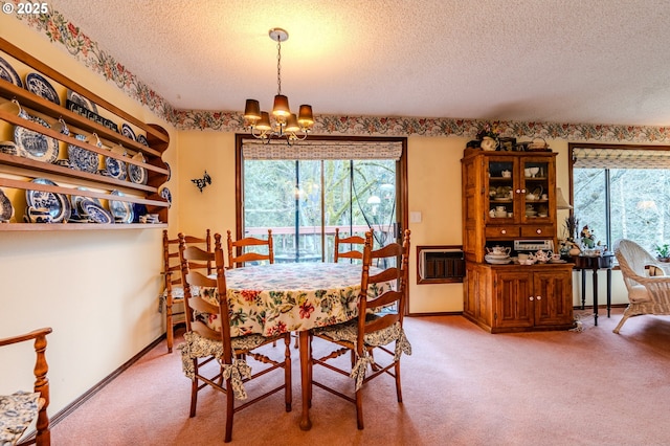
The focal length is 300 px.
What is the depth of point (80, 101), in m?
1.887
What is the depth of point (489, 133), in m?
3.416
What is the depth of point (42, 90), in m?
1.609
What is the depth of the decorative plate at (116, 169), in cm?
217.8
